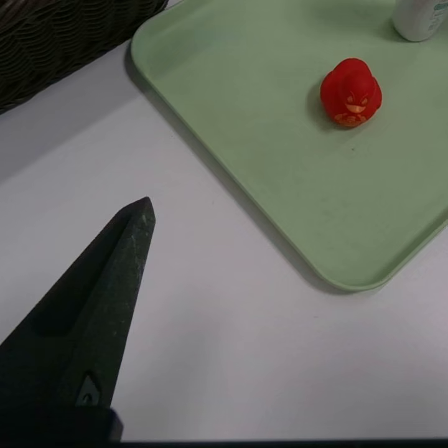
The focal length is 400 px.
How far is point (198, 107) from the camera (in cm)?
30.8
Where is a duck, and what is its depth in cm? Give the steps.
Pixel: (350, 93)
Edge pixels: (334, 68), (366, 121)
Apparent size = sqrt((366 - 334)^2 + (121 - 68)^2) = 62 px
Actual size: about 4.6 cm
Depth = focal length * actual size / apparent size = 400 * 4.6 / 62 = 29.7 cm
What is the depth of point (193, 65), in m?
0.320
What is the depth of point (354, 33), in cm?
34.1
